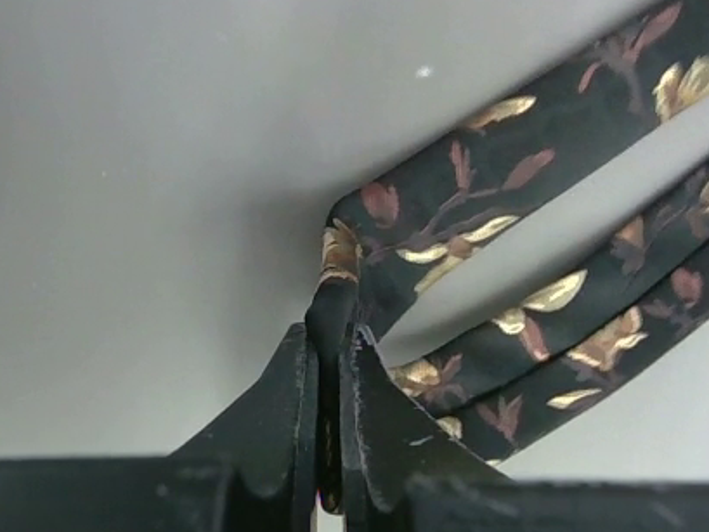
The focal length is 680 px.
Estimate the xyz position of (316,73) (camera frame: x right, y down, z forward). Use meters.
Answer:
(-0.009, -0.045, 0.157)

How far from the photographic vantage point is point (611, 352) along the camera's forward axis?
0.686 feet

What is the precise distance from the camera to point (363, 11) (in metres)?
0.157

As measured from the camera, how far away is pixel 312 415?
9.5 centimetres

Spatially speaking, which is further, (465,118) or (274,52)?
(465,118)

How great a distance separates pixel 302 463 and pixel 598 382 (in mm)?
154

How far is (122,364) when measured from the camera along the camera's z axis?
0.161m

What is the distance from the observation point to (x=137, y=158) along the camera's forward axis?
0.148 meters

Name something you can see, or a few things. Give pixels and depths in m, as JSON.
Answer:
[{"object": "floral necktie", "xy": [543, 156], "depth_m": 0.184}]

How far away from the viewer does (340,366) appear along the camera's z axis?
0.117 metres

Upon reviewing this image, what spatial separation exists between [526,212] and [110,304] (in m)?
0.112

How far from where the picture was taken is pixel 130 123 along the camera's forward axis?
145 mm

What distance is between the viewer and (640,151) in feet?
0.655

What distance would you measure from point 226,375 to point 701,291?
0.149 m

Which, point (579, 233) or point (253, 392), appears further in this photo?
point (579, 233)

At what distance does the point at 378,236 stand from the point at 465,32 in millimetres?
55

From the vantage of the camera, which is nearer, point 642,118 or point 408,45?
point 408,45

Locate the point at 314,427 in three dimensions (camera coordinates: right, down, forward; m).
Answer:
(-0.005, 0.022, 0.092)
